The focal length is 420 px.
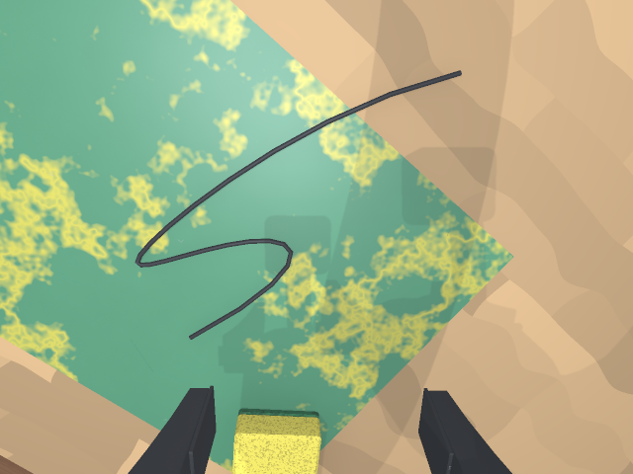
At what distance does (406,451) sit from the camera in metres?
0.367

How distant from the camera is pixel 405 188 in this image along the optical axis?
11.75 inches

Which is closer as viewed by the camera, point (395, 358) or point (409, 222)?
point (409, 222)

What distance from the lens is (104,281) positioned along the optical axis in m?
0.305

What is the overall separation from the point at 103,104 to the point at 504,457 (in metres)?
0.425

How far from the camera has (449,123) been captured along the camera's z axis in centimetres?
28.8

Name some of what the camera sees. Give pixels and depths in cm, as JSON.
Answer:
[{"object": "sponge", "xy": [276, 441], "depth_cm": 31.8}]

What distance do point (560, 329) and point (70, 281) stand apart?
0.375 m

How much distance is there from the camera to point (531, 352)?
345 millimetres

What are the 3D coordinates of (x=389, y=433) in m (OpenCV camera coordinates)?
(0.062, 0.166, 0.360)

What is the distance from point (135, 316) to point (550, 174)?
31.8cm

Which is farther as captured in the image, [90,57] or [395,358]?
[395,358]

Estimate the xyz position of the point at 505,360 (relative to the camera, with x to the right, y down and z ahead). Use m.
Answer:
(0.154, 0.101, 0.346)

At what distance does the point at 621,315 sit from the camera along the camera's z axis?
0.340 meters

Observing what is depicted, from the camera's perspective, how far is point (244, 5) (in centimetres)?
26.0

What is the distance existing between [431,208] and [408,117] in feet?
0.218

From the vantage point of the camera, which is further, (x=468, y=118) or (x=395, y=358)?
(x=395, y=358)

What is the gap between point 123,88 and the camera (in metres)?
0.269
